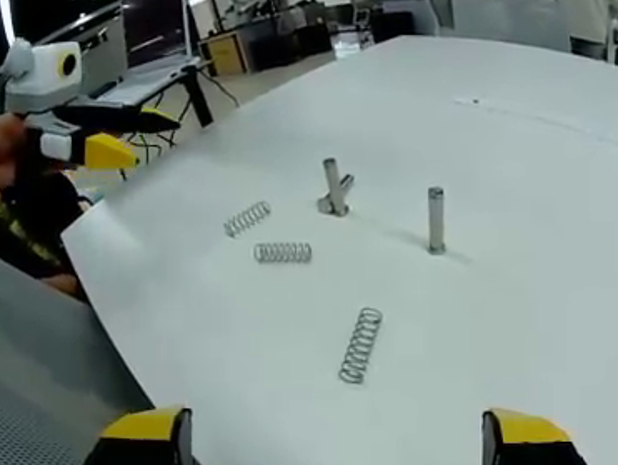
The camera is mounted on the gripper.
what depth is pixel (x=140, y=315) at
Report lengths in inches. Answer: 12 inches
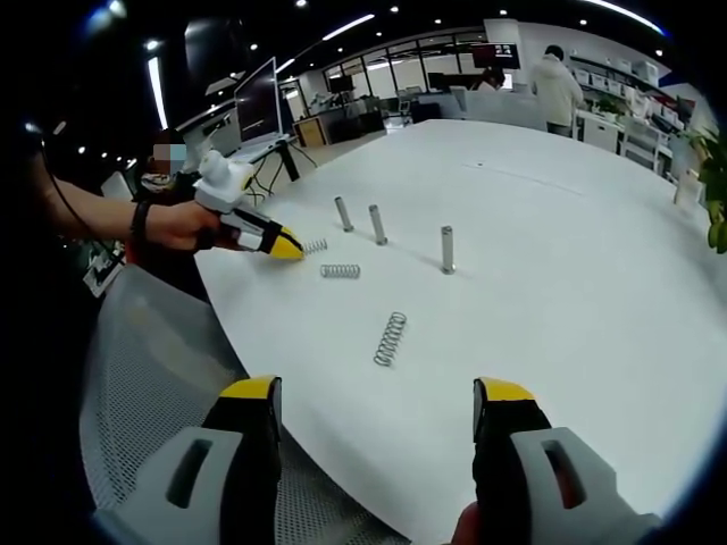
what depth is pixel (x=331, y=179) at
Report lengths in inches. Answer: 23 inches
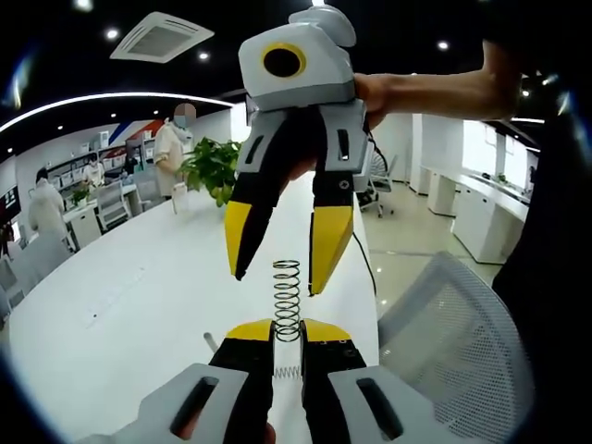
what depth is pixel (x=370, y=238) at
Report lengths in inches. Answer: 86 inches
